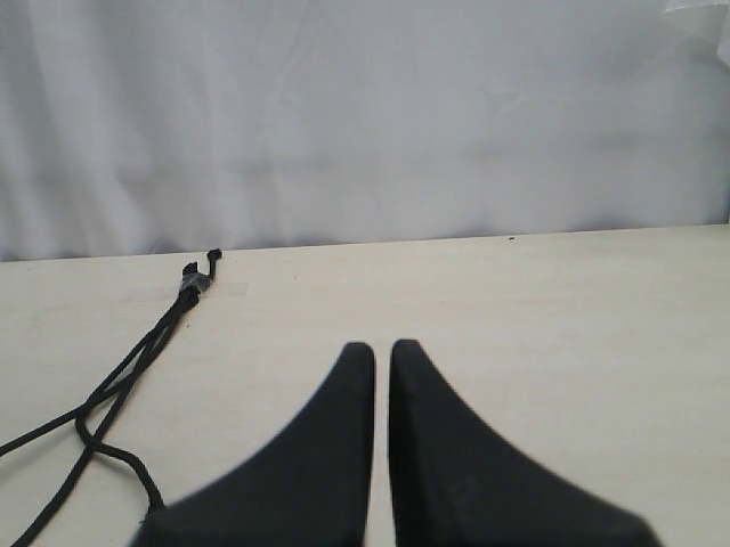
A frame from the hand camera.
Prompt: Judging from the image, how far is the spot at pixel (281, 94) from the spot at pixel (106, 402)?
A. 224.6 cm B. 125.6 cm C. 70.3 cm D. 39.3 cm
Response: D.

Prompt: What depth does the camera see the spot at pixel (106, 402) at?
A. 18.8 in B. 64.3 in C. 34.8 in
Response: A.

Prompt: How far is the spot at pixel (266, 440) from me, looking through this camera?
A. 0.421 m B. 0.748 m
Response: A.

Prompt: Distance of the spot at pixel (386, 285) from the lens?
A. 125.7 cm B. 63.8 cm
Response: B.

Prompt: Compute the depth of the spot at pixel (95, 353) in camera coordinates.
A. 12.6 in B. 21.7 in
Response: B.

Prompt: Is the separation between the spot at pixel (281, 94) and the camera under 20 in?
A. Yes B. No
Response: B.

